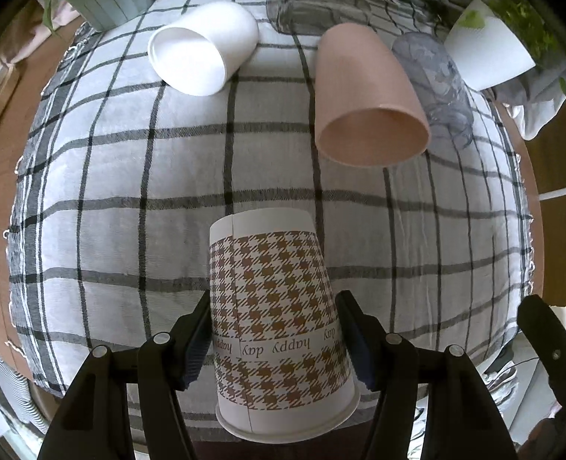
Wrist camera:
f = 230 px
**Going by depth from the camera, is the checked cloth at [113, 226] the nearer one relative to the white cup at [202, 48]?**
no

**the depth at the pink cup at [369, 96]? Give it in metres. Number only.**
0.095

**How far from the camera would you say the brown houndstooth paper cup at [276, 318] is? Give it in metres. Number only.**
0.075

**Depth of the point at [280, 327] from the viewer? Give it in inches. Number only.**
2.9

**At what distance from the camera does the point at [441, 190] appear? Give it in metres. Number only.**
0.176

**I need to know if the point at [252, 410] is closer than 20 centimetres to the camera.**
yes

